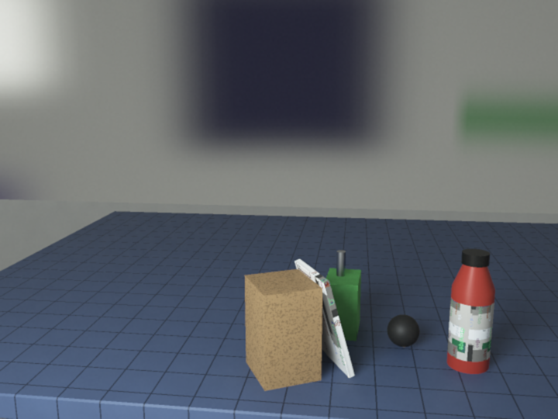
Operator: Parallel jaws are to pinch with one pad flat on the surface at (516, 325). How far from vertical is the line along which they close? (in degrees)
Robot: 0 deg
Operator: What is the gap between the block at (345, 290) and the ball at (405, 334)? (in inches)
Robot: 1.5 inches
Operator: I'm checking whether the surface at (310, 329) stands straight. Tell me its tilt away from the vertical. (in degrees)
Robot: 0 deg
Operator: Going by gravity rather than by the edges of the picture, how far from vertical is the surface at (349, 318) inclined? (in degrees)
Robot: 0 deg
